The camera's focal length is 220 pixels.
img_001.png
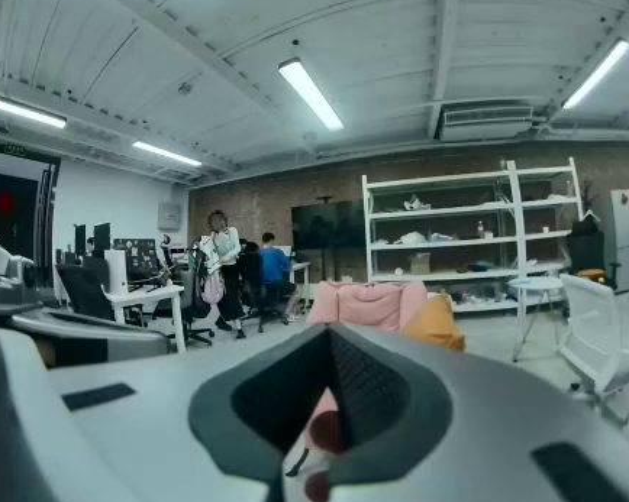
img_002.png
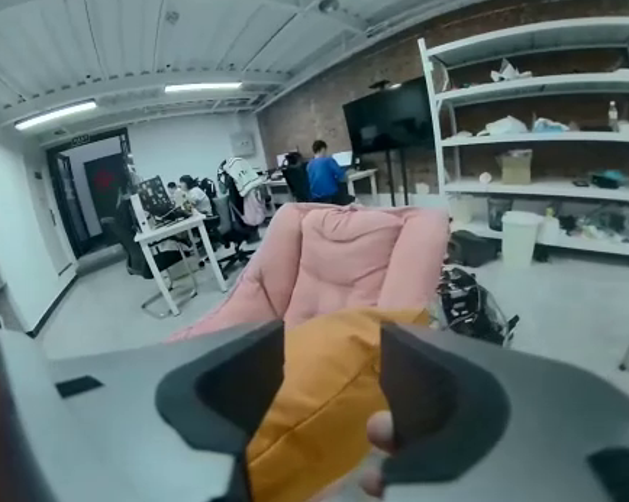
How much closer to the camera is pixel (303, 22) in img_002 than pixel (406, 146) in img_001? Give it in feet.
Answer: 3.8
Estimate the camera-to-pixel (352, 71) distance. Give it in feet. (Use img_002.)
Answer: 8.3
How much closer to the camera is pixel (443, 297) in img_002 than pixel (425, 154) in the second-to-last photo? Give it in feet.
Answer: 5.9
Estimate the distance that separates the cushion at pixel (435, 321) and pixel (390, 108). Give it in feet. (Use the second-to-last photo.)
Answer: 9.3
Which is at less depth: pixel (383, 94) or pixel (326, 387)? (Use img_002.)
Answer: pixel (326, 387)
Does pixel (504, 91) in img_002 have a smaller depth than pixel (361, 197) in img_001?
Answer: Yes.
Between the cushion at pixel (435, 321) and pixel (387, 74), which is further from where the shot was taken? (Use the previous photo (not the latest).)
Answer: pixel (387, 74)
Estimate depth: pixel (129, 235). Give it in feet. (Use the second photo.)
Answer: 5.3
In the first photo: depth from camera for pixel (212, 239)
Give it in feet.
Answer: 7.5
